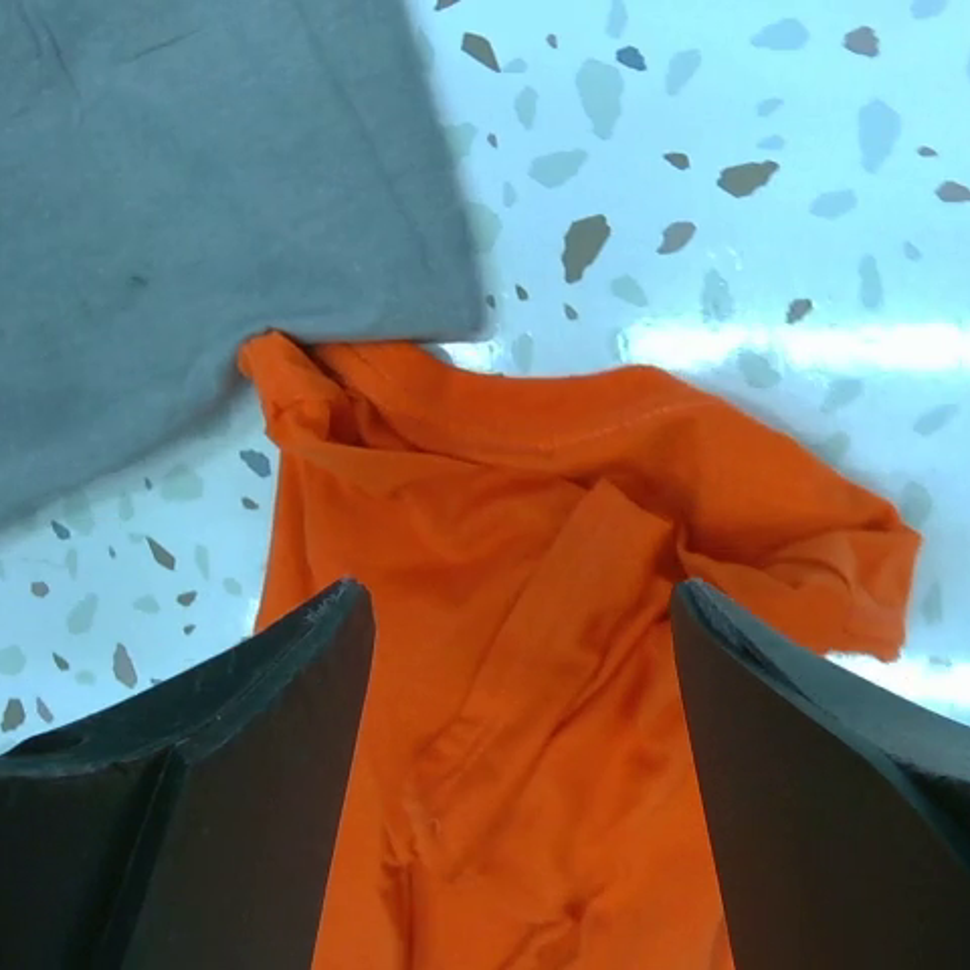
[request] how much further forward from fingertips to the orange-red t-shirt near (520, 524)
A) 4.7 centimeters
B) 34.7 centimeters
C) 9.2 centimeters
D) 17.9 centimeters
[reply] C
